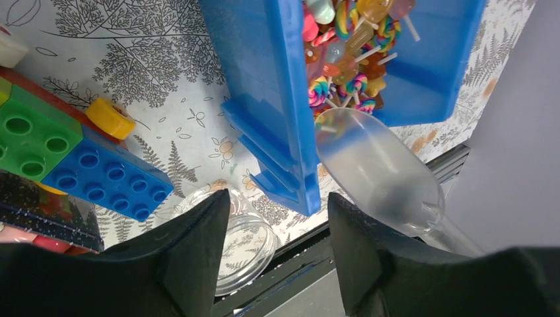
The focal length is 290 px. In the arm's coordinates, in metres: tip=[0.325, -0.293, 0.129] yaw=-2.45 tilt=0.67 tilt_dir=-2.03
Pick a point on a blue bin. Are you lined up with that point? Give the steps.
Blue bin: pixel (255, 26)
Where the gripper would land, going straight down: (193, 117)
Offset right in the image ≈ 0.007 m
Offset up in the image ≈ 0.077 m
Image right, in the arm's axes = (cos(yaw), sin(yaw)) = (cos(-2.45), sin(-2.45)) = (-0.770, -0.638)
Image up, in the arm's axes = (-sin(yaw), cos(yaw)) = (0.638, -0.770)
Move = offset right × image right + offset up × image up = 0.007 × (-0.770, -0.638) + 0.077 × (0.638, -0.770) = (0.044, -0.064) m
New position = tip + move = (0.325, -0.293) + (0.044, -0.064) = (0.369, -0.357) m
Distance to move = √(0.044² + (-0.064)²) = 0.078 m
Lined up (within 0.02 m)? 0.078 ≥ 0.02, so no
